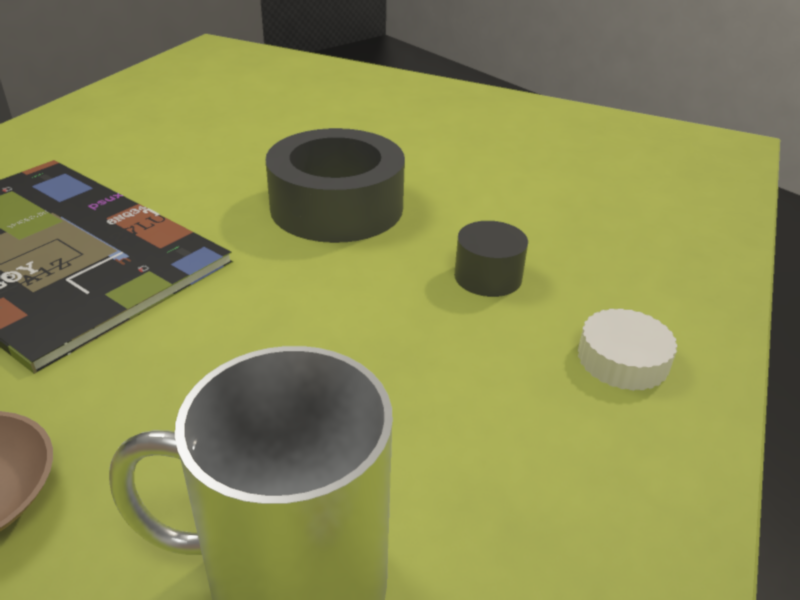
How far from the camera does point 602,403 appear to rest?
44.7cm

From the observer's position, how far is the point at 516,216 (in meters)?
0.627

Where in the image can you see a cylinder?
[490, 258]

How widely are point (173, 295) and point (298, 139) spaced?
0.613 feet

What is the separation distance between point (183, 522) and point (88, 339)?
0.555 feet

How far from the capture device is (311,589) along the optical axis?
27.8 cm

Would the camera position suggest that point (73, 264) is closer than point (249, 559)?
No

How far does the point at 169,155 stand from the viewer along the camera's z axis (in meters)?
0.701

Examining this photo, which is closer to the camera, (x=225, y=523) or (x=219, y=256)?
(x=225, y=523)

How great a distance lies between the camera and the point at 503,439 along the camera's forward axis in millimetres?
420

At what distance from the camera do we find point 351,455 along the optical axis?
335 millimetres

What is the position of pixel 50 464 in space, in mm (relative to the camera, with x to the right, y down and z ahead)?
(-178, 84, 370)

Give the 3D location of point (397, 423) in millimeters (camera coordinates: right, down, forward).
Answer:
(-1, 73, 428)

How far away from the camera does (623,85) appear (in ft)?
9.540

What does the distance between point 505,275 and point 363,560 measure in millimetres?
278

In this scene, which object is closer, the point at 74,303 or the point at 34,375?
the point at 34,375

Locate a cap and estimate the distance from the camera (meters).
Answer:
[627,349], 0.458 meters

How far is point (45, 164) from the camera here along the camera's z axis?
65.8 cm

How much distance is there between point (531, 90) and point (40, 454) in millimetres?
3163
